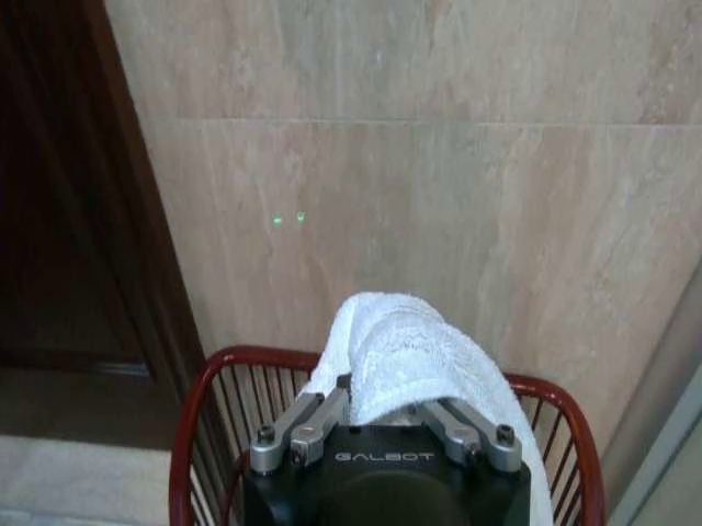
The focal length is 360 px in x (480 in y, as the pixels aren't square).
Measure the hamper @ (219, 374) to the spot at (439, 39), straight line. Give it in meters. 0.351 m
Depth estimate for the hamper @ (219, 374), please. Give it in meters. Estimated at 0.418 m.
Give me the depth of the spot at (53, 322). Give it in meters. Somewhere near 0.585 m.
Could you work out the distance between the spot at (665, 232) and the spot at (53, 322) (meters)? The distance is about 0.813 m.
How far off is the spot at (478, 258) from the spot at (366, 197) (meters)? My estimate is 0.104 m.
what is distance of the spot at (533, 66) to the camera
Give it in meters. Somewhere near 0.237 m.
